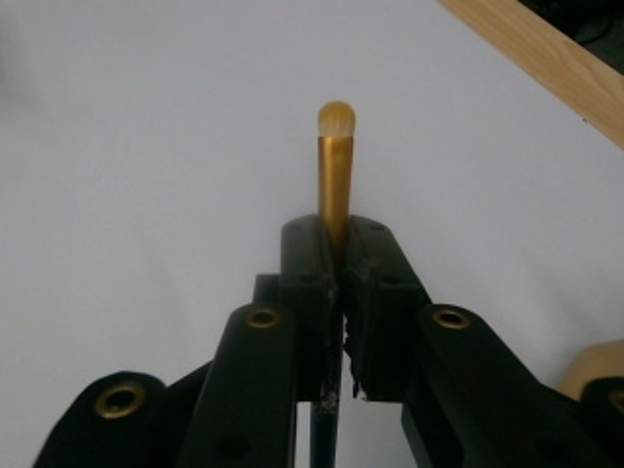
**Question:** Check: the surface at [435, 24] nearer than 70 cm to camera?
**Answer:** yep

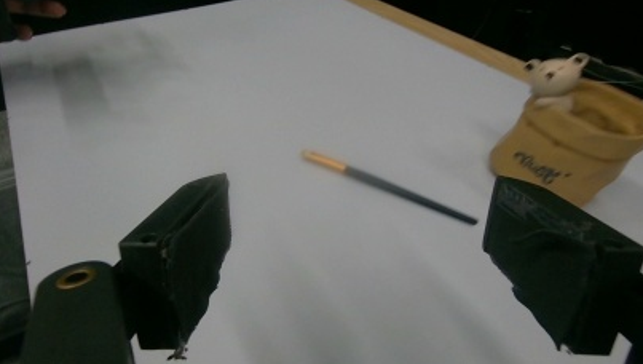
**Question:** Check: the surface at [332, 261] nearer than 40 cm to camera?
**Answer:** yep

